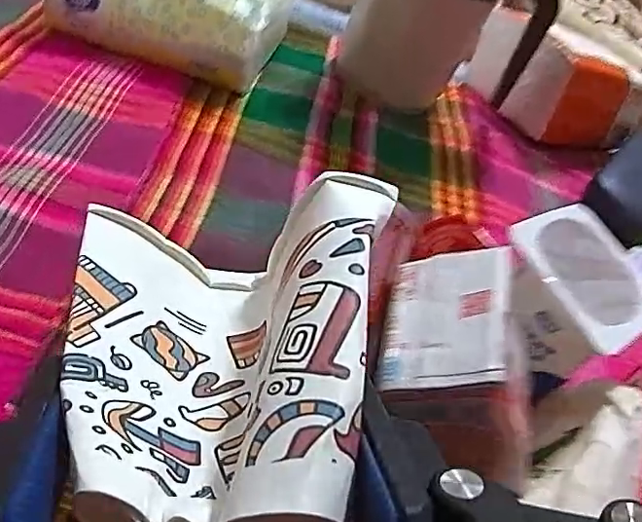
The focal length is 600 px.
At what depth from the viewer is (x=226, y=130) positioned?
0.965 ft

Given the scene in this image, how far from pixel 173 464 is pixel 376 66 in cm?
30.1

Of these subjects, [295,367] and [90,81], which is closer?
[295,367]

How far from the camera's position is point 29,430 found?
8.4 cm

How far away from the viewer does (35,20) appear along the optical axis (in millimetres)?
315

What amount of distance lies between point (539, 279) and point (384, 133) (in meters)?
0.166

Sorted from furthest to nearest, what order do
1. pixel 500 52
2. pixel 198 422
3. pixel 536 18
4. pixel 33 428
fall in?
pixel 500 52, pixel 536 18, pixel 198 422, pixel 33 428

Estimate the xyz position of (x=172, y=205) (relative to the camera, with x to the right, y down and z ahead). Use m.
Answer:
(-0.062, -0.023, 0.246)

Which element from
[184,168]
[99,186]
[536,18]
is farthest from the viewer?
[536,18]

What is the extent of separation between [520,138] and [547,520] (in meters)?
0.356

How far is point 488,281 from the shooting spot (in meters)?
0.168

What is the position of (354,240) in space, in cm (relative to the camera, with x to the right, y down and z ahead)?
(0.7, -0.4, 11.7)

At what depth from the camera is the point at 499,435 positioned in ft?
0.522

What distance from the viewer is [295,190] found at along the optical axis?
0.920 ft

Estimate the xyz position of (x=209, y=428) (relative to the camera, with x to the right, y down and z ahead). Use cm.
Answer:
(-2.0, 3.1, 10.6)

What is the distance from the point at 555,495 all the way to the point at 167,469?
139mm

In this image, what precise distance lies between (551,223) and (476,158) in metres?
0.139

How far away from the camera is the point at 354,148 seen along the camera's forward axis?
0.322m

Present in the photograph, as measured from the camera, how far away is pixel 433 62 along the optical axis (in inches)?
13.51

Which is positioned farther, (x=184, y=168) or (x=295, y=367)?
(x=184, y=168)

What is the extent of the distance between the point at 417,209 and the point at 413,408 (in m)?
0.163

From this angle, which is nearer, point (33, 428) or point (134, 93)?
point (33, 428)

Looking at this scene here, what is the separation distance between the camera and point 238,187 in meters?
0.268
